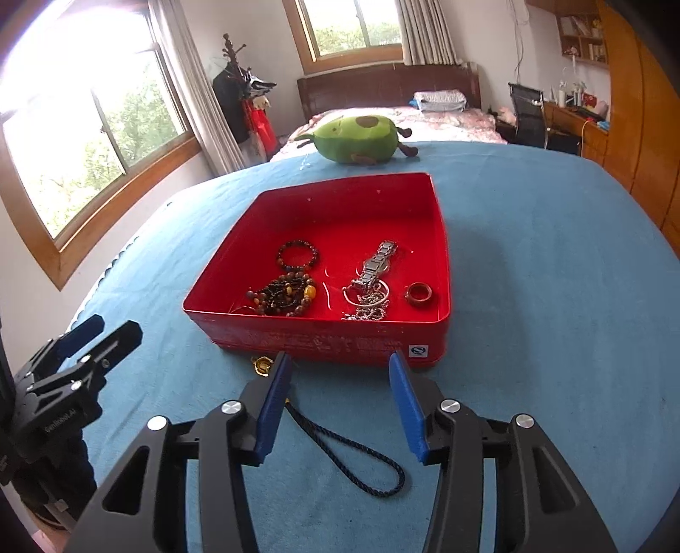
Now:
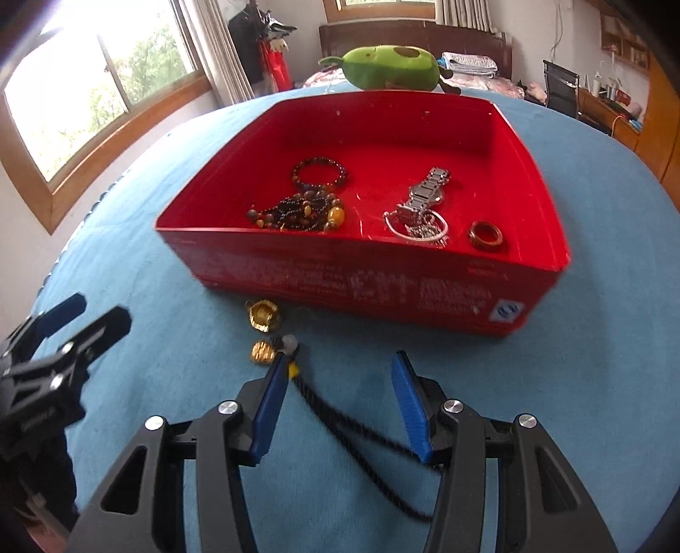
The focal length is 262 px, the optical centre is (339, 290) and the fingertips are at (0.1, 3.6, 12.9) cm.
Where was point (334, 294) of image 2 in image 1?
[307, 349]
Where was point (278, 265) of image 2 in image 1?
[270, 335]
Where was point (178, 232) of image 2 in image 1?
[200, 313]
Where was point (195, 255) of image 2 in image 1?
[213, 328]
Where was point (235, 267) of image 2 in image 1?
[242, 336]
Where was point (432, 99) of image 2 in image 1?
[381, 179]
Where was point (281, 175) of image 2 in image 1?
[269, 256]
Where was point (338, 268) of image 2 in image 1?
[308, 335]
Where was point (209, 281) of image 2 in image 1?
[223, 344]
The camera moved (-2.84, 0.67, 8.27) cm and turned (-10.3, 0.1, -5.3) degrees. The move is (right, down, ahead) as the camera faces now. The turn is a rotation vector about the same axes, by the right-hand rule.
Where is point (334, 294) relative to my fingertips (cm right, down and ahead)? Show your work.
In image 1: (307, 349)
Lens distortion: small
With the camera's turn undone = (307, 349) rotated by (10.3, -0.1, 5.3) degrees = (304, 298)
Parallax in x = 304 - 334 = -30 px
Pixels from centre = 304 - 339 = -35 px
Depth = (focal length × move right - pixels from centre × move ahead) / parallax = (262 × (-2.84) - (-35) × 8.27) / (-30) = (-744.08 - (-289.45)) / (-30) = -454.63 / (-30) = 15.2 cm
Right of the camera = (x - centre x) × depth / focal length = (334 - 339) × 15.2 / 262 = -0.3 cm
Down from the camera = (y - centre y) × depth / focal length = (294 - 290) × 15.2 / 262 = 0.2 cm
Offset = (right, down, depth) - fingertips = (-0.3, 0.2, 15.2) - (0.1, 3.6, 12.9) = (-0.4, -3.4, 2.3) cm
If I closed now, would that point be between the fingertips? no
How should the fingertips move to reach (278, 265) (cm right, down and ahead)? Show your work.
In image 1: (270, 335)
Lens distortion: too large to triangulate
Depth ≈ 13.6 cm
Right of the camera = (x - centre x) × depth / focal length = (278 - 339) × 13.6 / 262 = -3.2 cm
Down from the camera = (y - centre y) × depth / focal length = (265 - 290) × 13.6 / 262 = -1.3 cm
Offset = (right, down, depth) - fingertips = (-3.2, -1.3, 13.6) - (0.1, 3.6, 12.9) = (-3.3, -4.9, 0.7) cm
If I closed now, would that point be between the fingertips? no
